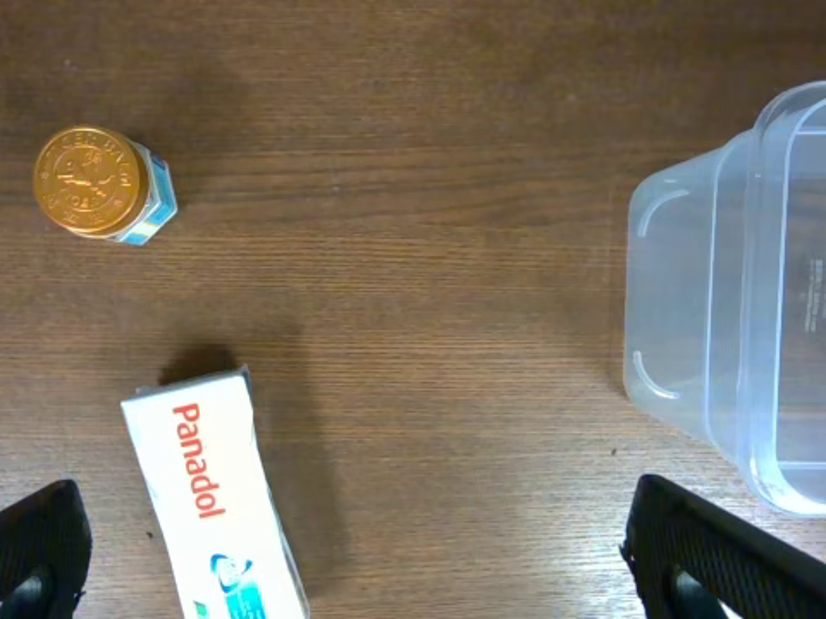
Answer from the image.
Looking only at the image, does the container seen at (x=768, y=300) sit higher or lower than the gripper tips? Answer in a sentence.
In the image, the container seen at (x=768, y=300) appears higher than the gripper tips.
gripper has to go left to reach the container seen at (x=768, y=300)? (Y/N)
N
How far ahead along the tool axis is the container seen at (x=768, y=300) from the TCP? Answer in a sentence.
The forward offset of the container seen at (x=768, y=300) from the gripper's fingertips along the gripper's axis is 82 millimetres.
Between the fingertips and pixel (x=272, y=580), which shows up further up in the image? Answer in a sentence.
The fingertips are further up in the image.
